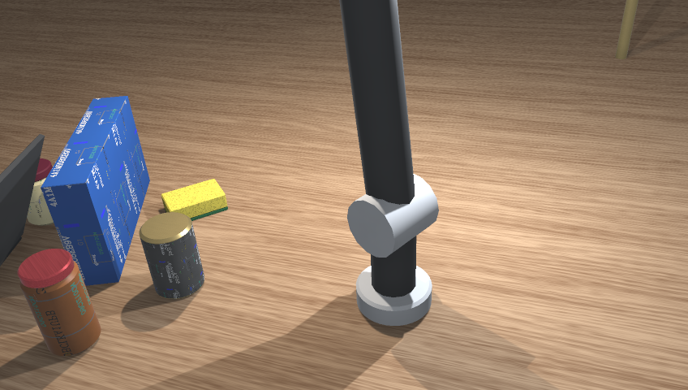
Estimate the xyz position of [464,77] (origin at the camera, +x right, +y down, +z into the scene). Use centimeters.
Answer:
(30.8, -30.0, 153.9)

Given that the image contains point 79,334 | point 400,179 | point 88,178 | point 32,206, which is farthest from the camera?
point 32,206

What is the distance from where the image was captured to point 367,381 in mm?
741

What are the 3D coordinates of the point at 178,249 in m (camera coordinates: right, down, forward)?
(-0.232, 0.076, 0.840)

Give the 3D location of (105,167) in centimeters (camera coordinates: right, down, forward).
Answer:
(-36.4, -4.1, 91.6)

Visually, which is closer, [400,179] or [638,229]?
[400,179]

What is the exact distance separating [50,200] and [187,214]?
0.248m

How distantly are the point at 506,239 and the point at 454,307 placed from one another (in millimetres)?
185

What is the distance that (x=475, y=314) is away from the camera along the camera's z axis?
32.57 inches

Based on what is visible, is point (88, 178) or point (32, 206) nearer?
point (88, 178)

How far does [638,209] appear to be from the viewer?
101.6 cm

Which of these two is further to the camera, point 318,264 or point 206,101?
point 206,101

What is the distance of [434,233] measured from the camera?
0.988 metres

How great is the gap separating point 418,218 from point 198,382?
34.3 cm

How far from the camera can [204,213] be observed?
1.059 m

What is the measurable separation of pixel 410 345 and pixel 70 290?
1.441ft

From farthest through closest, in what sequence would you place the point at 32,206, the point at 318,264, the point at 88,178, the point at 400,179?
the point at 32,206, the point at 318,264, the point at 88,178, the point at 400,179

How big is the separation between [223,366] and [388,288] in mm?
237

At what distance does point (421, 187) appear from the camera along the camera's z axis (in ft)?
2.511

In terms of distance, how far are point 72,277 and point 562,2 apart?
6.090 ft

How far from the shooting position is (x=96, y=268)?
2.975 feet

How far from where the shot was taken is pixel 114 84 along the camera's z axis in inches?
63.93

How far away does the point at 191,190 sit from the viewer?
1077mm
